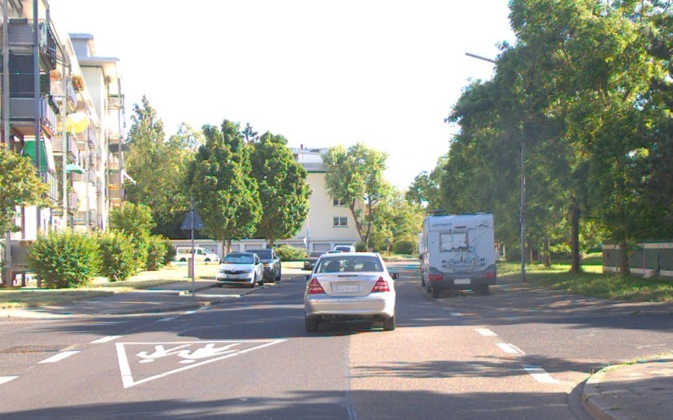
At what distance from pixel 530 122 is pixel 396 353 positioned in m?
22.1

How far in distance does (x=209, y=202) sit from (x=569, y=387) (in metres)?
61.5

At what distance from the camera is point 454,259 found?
1334 inches

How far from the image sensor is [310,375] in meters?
12.5

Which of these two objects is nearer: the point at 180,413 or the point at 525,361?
the point at 180,413

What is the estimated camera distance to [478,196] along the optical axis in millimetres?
44949

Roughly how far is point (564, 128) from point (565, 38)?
9.59 feet

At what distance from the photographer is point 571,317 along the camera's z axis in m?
22.2

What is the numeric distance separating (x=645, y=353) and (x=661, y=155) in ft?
44.5

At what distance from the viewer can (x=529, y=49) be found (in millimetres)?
33599

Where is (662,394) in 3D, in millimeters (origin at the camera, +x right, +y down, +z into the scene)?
(3337, 1802, 10346)

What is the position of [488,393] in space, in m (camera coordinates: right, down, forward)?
(1.70, 1.95, 11.34)

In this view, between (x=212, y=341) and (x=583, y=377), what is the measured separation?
7437 mm

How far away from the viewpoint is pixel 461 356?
1463 centimetres

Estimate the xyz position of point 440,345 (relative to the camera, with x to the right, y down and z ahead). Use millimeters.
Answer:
(1650, 2056, 16173)

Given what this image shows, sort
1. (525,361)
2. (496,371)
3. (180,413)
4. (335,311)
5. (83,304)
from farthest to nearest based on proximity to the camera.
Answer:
(83,304), (335,311), (525,361), (496,371), (180,413)

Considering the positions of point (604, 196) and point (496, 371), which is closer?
point (496, 371)

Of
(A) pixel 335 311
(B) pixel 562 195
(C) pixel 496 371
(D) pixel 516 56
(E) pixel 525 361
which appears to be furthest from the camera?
(B) pixel 562 195

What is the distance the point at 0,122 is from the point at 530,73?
66.6 feet

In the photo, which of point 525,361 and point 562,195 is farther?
point 562,195

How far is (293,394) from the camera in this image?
1082cm

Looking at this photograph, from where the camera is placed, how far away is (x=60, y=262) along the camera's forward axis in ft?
122

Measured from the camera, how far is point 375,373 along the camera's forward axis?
12784 mm
